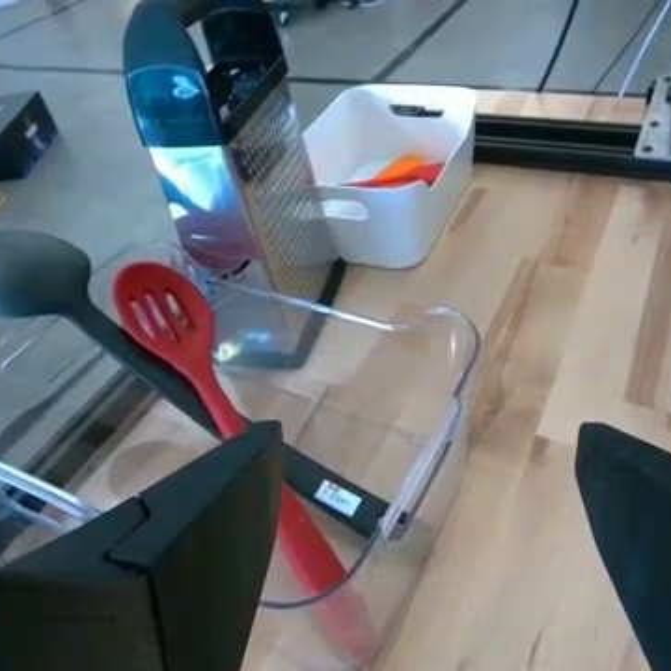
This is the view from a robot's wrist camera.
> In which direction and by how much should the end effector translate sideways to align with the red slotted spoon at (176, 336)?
left 0.136 metres
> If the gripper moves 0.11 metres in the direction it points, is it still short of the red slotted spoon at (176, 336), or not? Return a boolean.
true
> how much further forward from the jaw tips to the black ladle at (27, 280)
0.261 metres
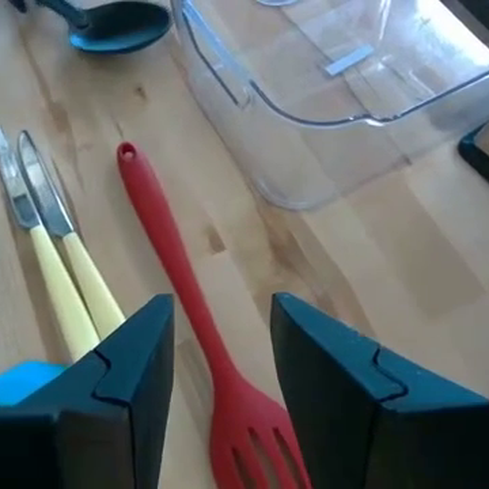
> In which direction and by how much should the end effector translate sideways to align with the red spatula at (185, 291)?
left 0.014 metres
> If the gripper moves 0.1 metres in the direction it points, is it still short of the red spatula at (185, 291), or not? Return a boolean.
true
